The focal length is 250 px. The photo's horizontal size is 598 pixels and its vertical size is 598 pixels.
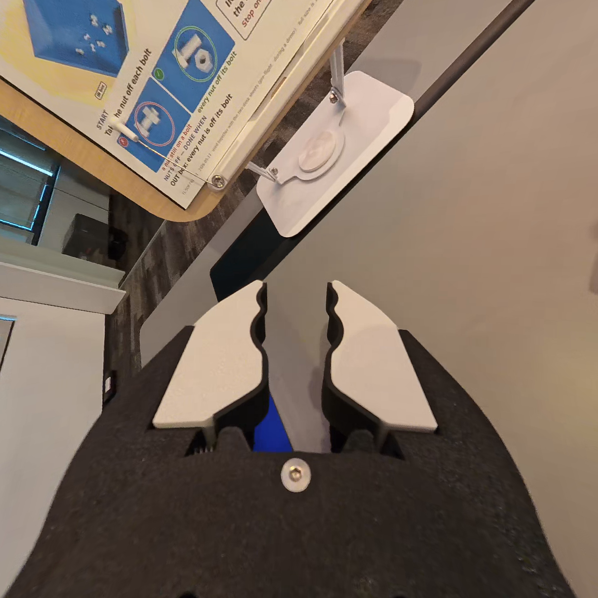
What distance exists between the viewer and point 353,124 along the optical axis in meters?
0.339

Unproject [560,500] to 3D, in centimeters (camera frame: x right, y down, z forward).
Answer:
(16.5, 12.8, 15.9)

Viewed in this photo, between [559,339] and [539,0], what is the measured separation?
319mm

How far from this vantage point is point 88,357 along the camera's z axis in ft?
8.386

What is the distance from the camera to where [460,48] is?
27.5 cm

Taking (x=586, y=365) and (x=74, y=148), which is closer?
(x=586, y=365)

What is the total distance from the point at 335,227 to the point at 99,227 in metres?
4.009

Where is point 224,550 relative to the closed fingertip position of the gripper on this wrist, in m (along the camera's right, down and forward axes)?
(-0.011, 0.048, -0.104)

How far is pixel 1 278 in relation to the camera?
225.4 centimetres

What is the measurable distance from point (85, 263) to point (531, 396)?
12.179 feet

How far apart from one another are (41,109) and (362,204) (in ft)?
1.001

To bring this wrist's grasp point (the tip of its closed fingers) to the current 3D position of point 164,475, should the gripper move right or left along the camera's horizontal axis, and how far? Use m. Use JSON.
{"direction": "left", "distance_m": 0.025}

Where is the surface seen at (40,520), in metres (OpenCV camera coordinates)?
(-1.740, 1.494, 1.689)

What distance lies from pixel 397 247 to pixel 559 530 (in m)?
0.233

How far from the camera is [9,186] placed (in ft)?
10.865

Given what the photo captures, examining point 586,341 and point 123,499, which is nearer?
point 123,499

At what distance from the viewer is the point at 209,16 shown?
188mm

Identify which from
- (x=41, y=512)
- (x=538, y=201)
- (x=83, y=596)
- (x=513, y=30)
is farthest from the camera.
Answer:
(x=41, y=512)

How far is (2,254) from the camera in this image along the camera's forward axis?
2365 mm

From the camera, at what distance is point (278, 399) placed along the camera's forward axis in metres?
0.310

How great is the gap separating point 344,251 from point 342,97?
0.721ft

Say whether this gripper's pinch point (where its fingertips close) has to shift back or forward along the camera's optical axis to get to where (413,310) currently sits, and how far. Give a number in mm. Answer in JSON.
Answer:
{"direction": "forward", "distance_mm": 95}

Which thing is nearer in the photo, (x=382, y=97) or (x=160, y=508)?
(x=160, y=508)

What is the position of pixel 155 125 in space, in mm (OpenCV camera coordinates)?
(-126, -152, 220)

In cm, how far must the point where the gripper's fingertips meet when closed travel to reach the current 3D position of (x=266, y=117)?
16.6

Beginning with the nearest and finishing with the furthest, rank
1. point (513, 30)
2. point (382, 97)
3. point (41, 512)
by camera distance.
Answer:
point (513, 30)
point (382, 97)
point (41, 512)

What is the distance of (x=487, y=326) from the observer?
0.665ft
